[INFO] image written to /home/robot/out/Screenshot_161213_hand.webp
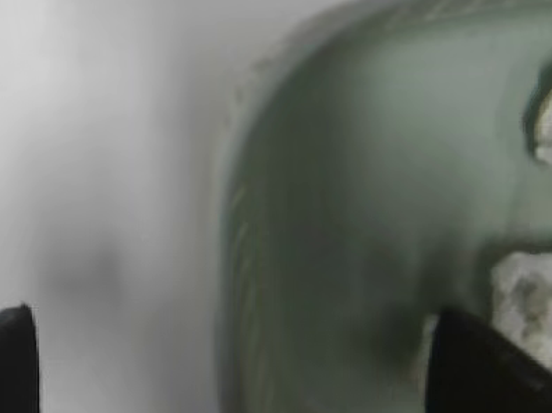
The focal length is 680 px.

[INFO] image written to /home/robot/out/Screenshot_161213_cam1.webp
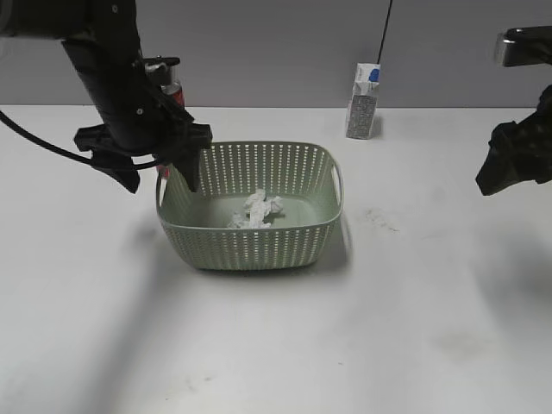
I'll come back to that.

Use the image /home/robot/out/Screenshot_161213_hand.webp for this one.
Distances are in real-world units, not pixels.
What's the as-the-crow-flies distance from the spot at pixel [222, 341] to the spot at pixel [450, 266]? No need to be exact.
7 cm
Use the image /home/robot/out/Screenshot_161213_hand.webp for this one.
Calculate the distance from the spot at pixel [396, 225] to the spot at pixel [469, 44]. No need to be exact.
5 cm
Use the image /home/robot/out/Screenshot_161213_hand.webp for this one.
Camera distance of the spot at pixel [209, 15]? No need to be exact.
17 cm
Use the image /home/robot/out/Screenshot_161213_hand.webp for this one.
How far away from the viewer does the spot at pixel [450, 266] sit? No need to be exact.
19 cm
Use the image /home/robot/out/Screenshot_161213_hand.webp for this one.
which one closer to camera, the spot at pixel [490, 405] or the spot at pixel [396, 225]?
The spot at pixel [490, 405]
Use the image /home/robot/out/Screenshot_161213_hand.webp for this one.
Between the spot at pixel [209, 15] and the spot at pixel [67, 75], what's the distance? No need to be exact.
4 cm
